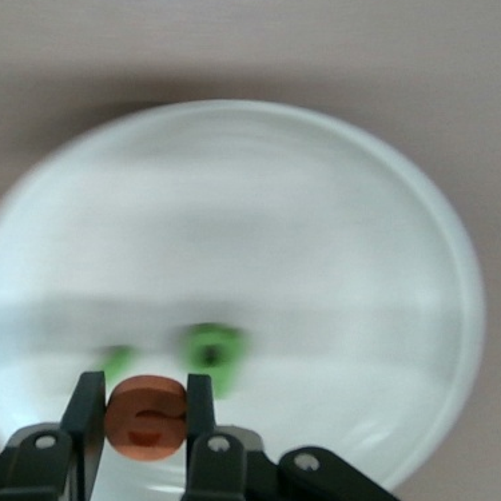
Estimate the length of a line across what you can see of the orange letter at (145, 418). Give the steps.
True span ≈ 2.6 cm
Edge pixels: (145, 376), (145, 461)
Apparent span = 461 - 376 = 85 px
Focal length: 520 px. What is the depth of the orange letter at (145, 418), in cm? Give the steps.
Distance = focal length * true span / apparent span = 520 * 2.6 / 85 = 15.9 cm
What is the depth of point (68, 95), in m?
0.194
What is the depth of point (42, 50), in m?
0.189
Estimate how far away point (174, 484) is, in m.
0.242
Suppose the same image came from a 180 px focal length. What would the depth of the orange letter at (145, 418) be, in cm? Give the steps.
Distance = focal length * true span / apparent span = 180 * 2.6 / 85 = 5.5 cm
